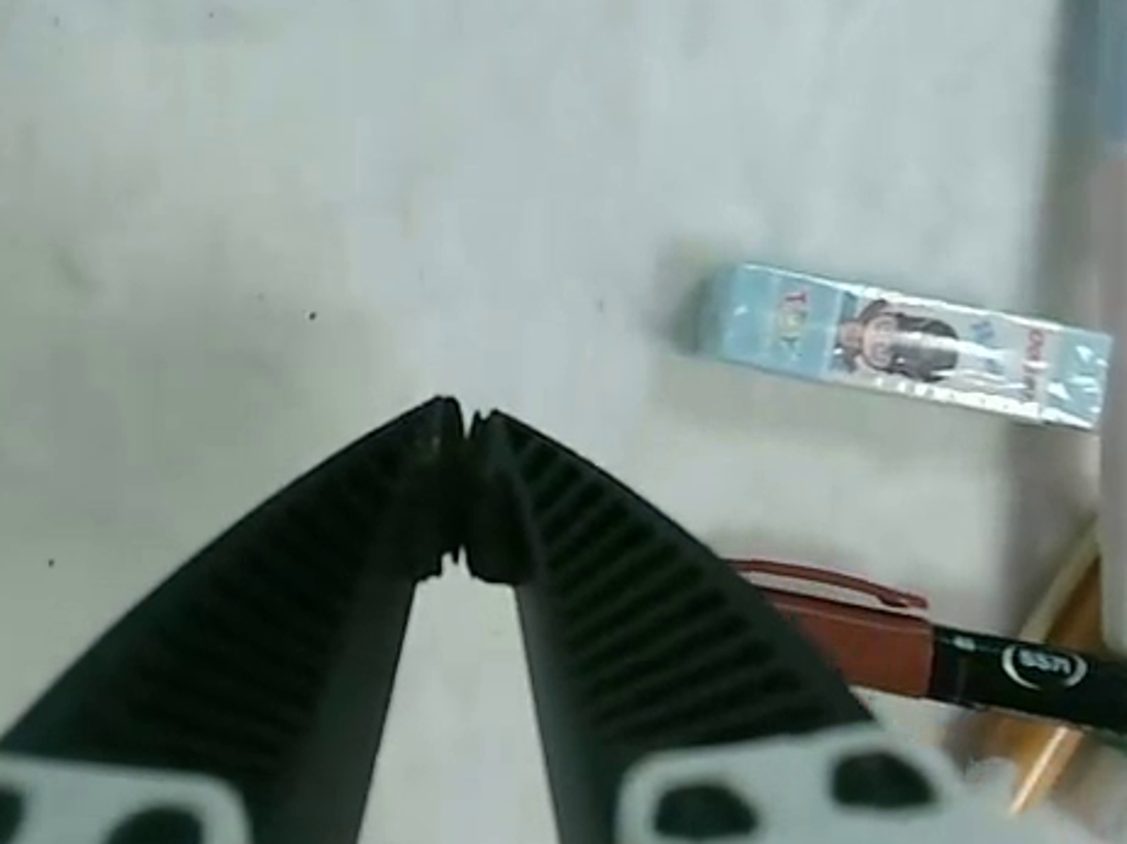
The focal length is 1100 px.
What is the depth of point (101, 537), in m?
0.176
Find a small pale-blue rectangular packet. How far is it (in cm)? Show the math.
Pixel: (791, 323)
Opposite edges: (700, 306), (1102, 383)
Span in pixels = √((1102 − 700)² + (383 − 306)²) = 409 px
Real span ≈ 6.3 cm
Distance from the camera = focal length × real span / span in pixels = 1100 × 6.3 / 409 = 16.9 cm
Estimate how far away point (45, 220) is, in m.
0.181
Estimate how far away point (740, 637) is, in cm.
9.3
